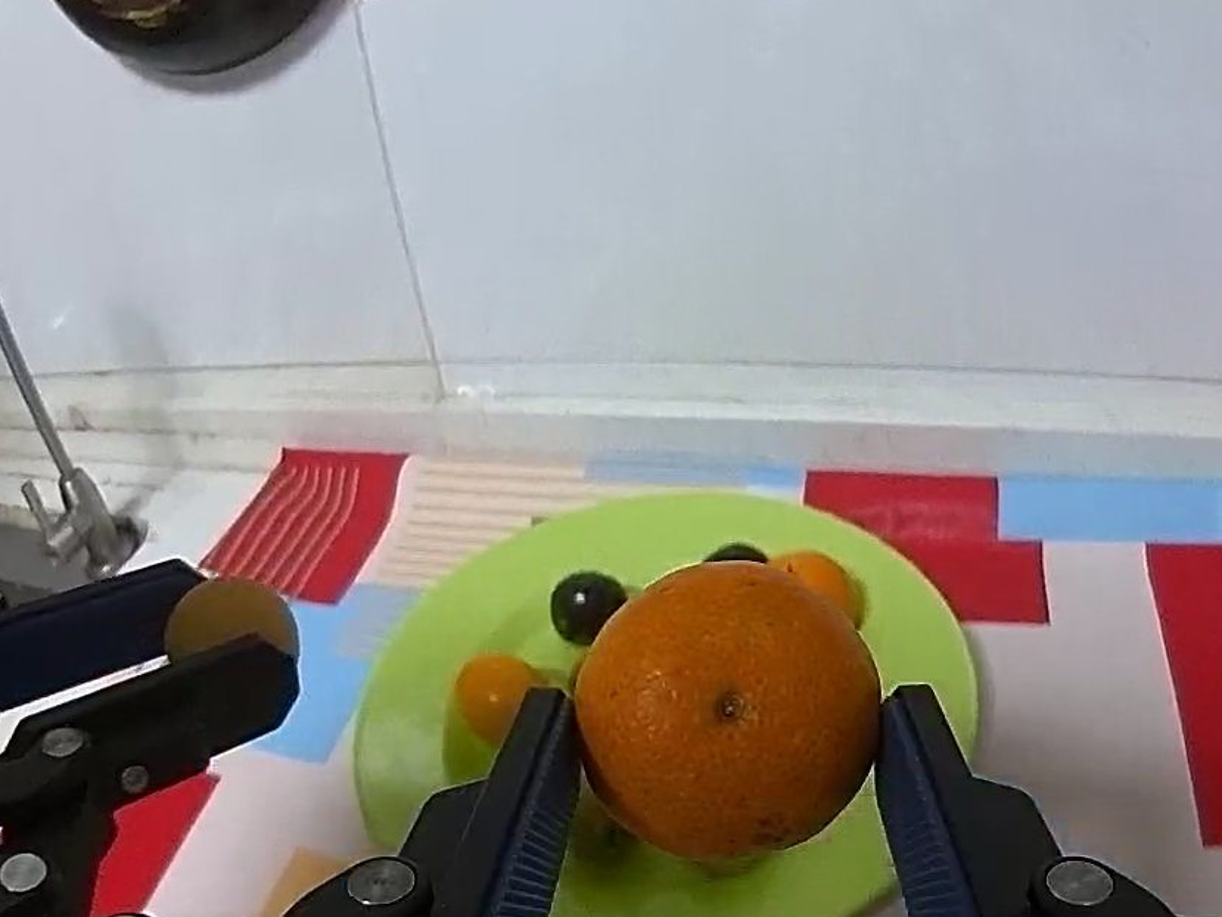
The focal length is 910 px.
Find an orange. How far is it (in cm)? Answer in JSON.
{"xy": [725, 699], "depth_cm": 10.6}
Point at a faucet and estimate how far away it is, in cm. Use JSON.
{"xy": [87, 532], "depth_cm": 43.1}
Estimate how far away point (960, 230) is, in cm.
35.1
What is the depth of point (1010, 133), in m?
0.323
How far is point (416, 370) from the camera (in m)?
0.445
